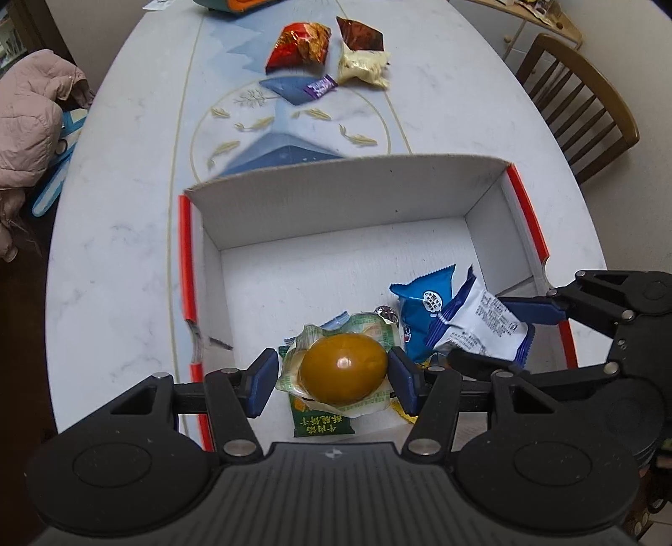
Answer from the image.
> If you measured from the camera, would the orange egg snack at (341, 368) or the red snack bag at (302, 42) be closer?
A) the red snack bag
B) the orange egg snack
B) the orange egg snack
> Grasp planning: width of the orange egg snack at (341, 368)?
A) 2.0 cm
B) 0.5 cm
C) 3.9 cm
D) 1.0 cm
C) 3.9 cm
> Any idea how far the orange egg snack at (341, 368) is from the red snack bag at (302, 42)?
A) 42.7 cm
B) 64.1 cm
A) 42.7 cm
